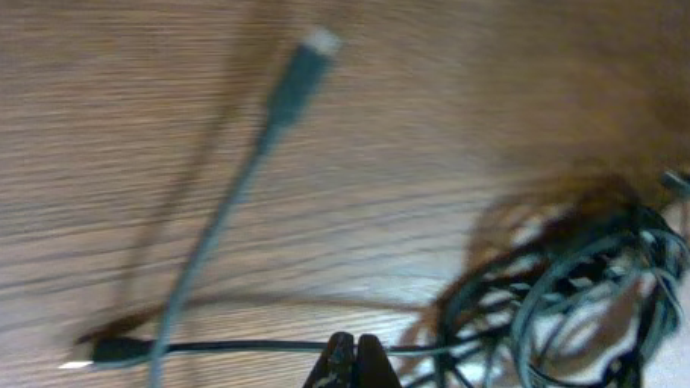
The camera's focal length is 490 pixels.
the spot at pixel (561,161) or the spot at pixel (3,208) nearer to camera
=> spot at pixel (3,208)
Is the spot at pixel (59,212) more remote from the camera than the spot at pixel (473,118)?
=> no
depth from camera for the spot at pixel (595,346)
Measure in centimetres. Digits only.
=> 23.7
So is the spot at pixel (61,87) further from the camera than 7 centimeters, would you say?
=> yes
